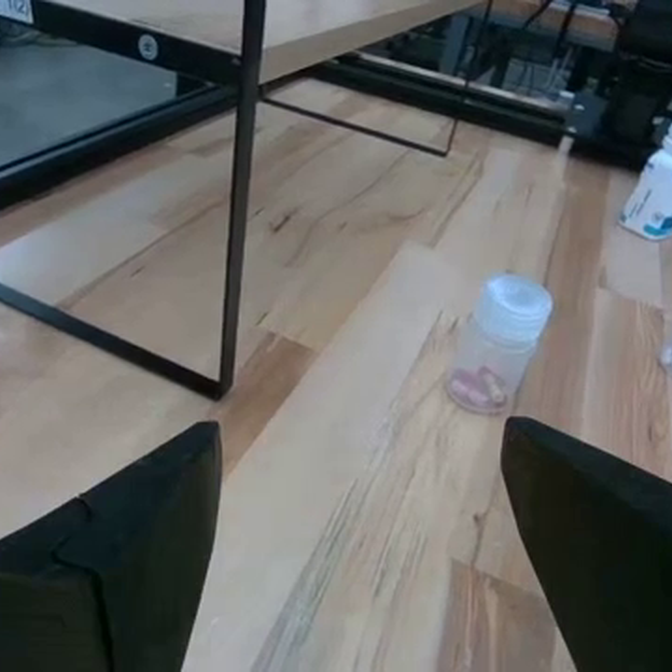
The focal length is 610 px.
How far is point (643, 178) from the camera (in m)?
0.488
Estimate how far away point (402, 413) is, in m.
0.288
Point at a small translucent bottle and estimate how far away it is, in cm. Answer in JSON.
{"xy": [514, 307], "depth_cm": 26.7}
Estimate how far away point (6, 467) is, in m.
0.231
